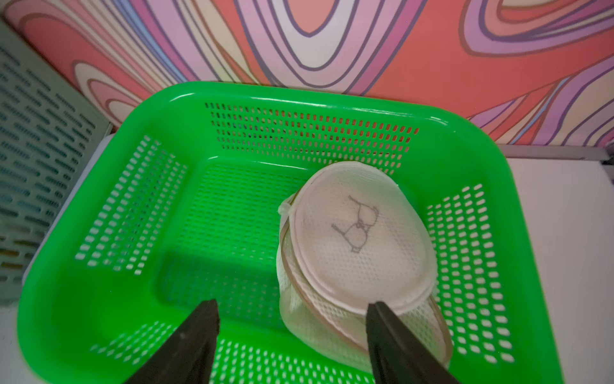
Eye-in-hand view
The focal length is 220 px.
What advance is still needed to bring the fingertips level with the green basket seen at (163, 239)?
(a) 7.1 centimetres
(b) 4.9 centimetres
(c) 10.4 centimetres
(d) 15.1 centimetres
(d) 15.1 centimetres
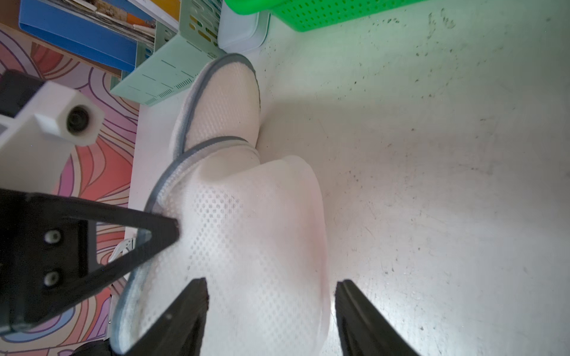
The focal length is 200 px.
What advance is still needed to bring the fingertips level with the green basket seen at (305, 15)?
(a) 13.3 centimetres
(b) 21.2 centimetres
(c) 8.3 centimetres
(b) 21.2 centimetres
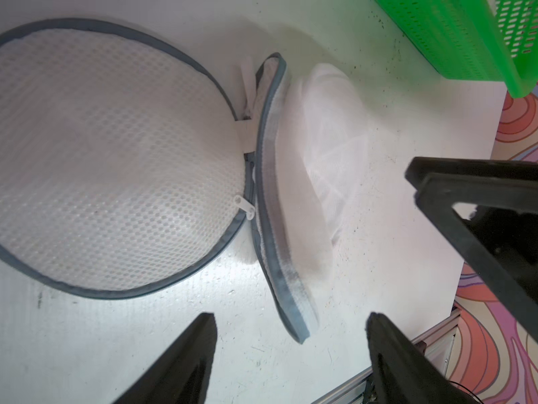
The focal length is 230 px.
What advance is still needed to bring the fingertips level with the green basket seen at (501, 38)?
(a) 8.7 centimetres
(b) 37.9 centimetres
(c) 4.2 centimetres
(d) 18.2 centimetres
(d) 18.2 centimetres
